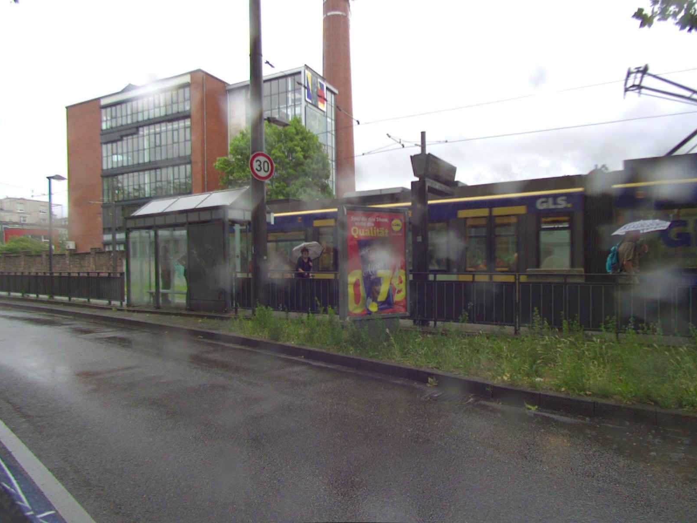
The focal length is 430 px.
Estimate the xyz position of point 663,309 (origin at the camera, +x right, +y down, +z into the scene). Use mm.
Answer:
(4494, 666, 6136)

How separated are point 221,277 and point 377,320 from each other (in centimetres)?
486

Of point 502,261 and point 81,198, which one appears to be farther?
point 81,198

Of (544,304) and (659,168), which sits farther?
(659,168)

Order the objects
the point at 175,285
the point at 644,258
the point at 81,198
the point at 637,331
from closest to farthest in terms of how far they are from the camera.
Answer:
the point at 637,331 < the point at 644,258 < the point at 175,285 < the point at 81,198

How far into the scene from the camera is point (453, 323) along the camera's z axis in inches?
258

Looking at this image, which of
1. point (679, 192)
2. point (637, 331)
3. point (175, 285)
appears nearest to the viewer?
point (637, 331)

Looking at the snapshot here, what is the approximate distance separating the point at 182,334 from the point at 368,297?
4513mm

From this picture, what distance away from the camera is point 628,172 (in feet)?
28.5

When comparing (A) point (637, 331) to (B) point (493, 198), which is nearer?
(A) point (637, 331)

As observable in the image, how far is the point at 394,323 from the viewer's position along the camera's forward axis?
7.50 m

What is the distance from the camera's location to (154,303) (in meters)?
13.0

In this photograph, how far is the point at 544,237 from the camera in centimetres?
923

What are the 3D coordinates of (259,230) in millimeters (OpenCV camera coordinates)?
(-2732, -937, 13479)

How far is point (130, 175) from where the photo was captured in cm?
4468

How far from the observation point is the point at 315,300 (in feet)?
30.2

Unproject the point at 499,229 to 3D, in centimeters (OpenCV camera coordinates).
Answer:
(340, -71, 974)

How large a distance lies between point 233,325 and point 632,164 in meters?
8.68

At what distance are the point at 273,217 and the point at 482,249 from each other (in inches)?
222

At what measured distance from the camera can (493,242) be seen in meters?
9.81

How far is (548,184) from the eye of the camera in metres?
9.42

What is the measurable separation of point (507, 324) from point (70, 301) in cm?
1447

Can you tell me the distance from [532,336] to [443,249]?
3.87m
